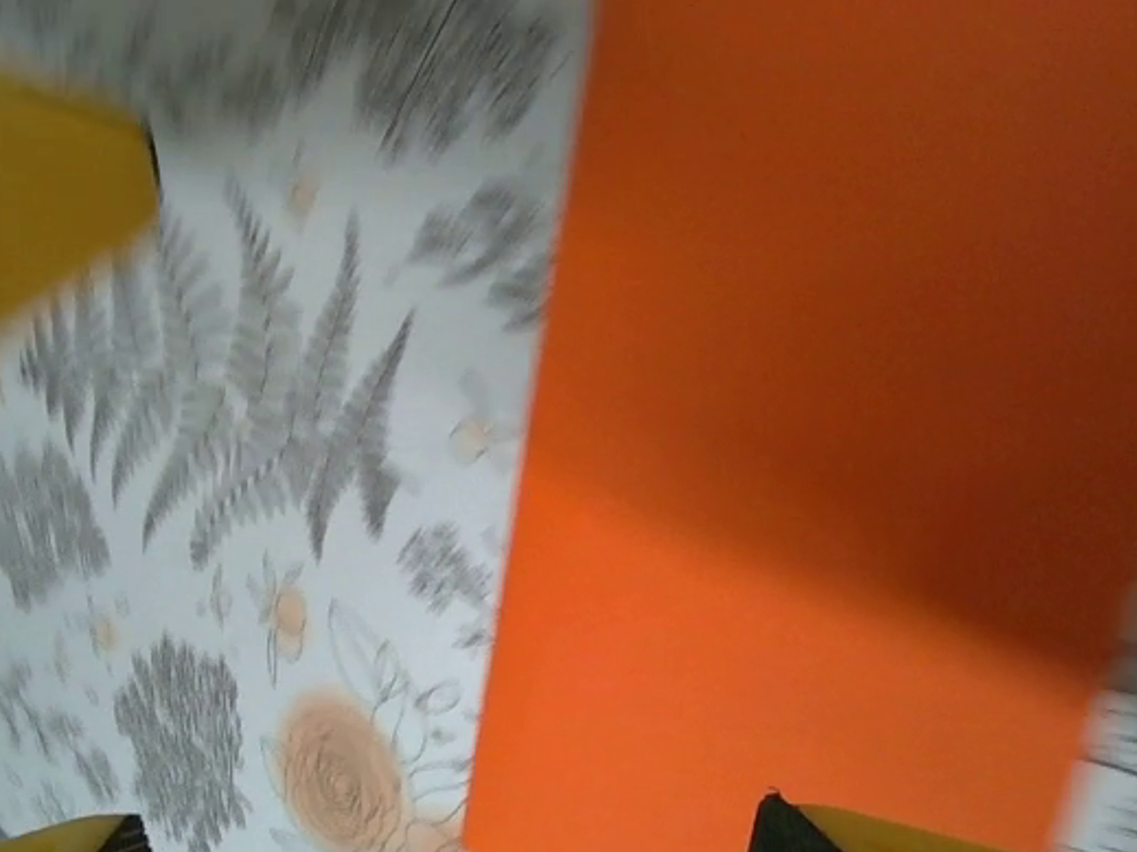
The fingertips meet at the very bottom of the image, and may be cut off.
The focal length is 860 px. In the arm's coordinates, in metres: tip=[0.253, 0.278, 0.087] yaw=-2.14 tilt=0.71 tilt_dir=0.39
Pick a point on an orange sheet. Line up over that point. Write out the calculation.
Orange sheet: pixel (822, 566)
Going straight down, the gripper lands at: (693, 696)
Offset right in the picture ≈ 0.022 m
Offset up in the picture ≈ 0.025 m
Picture right, in the arm's axes = (cos(yaw), sin(yaw)) = (cos(-2.14), sin(-2.14)) = (-0.539, -0.842)
Picture up, in the arm's axes = (-sin(yaw), cos(yaw)) = (0.842, -0.539)
Move = offset right × picture right + offset up × picture up = 0.022 × (-0.539, -0.842) + 0.025 × (0.842, -0.539) = (0.009, -0.032) m
New position = tip + move = (0.253, 0.278) + (0.009, -0.032) = (0.262, 0.246) m
Distance to move = √(0.009² + (-0.032)²) = 0.033 m
Lined up before the move (within 0.02 m)? 0.033 ≥ 0.02, so no
